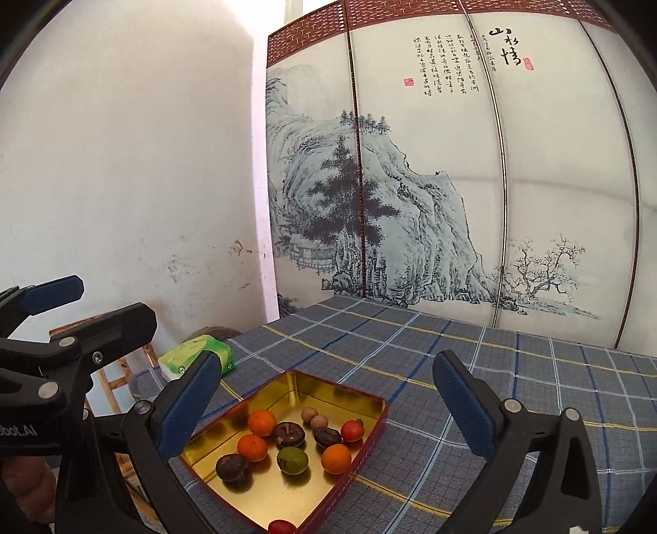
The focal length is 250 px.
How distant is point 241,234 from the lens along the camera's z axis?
1147 mm

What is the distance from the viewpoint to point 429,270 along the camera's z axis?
0.782 meters

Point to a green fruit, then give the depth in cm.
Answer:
(292, 459), 23.4 cm

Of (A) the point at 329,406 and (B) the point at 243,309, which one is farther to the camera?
(B) the point at 243,309

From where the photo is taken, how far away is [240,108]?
3.227ft

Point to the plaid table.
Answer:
[513,369]

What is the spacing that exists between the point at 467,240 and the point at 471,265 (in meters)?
0.081

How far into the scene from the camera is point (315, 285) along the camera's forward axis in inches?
42.71

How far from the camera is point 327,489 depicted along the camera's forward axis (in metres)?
0.218

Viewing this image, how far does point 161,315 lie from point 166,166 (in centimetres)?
61.9

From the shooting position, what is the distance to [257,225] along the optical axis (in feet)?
3.934

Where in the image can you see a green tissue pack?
[194,352]

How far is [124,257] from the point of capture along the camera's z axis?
0.743m

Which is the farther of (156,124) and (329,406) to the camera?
(156,124)

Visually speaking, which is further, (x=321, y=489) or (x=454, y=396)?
(x=321, y=489)

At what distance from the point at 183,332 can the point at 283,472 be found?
93.6cm

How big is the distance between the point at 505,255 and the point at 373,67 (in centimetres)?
79.6

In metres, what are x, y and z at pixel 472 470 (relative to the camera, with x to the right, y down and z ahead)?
(0.181, 0.238, 0.208)

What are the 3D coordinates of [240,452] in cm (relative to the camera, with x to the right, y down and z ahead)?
(-10.5, 21.3, 24.4)

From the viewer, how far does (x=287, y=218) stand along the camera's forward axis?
1086 mm
